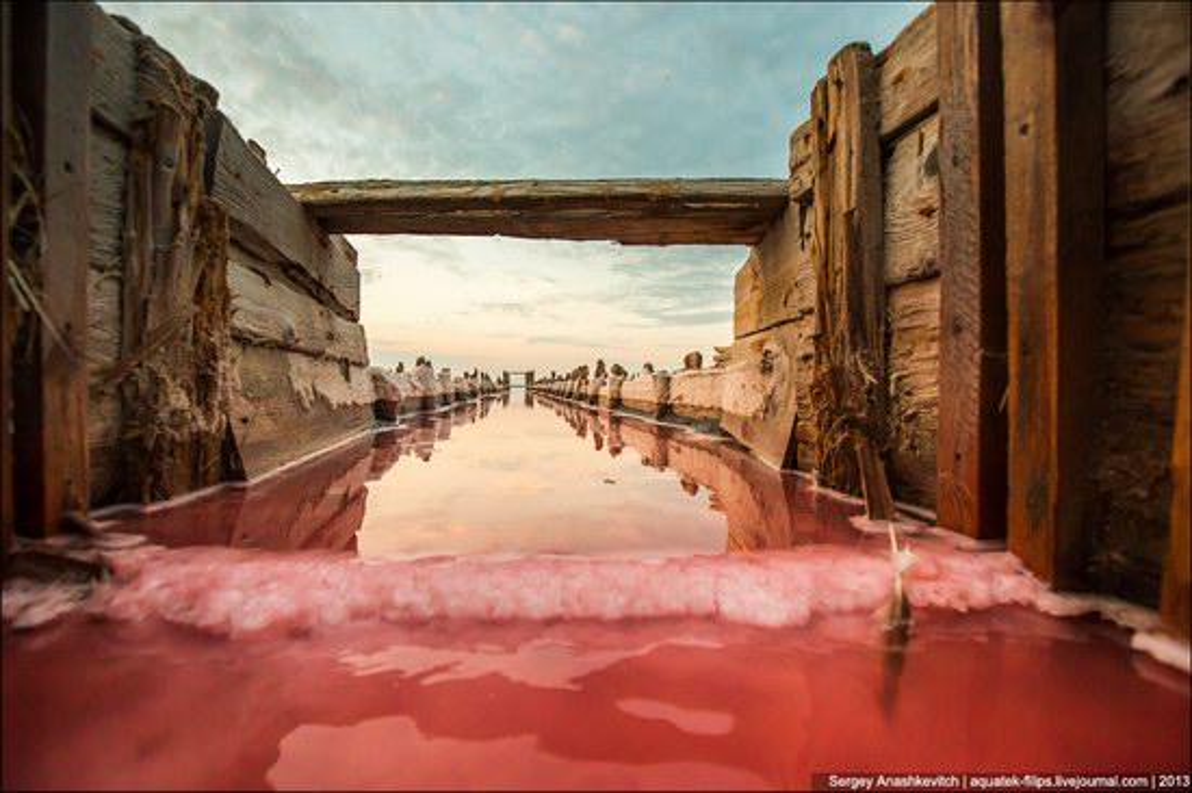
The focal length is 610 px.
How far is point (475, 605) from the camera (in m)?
0.695
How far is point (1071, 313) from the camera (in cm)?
76.0
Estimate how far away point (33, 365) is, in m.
0.813
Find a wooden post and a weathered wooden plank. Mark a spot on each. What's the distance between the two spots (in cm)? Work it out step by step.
Wooden post: pixel (850, 278), depth ≈ 124.4 cm
Weathered wooden plank: pixel (555, 211), depth ≈ 191.3 cm
Offset in the image plane ≈ 73.5 cm
Depth offset = 191.3 - 124.4 = 66.9 cm
Distance = √(offset in the image plane² + depth offset²) = √(73.5² + 66.9²) = 99.4 cm
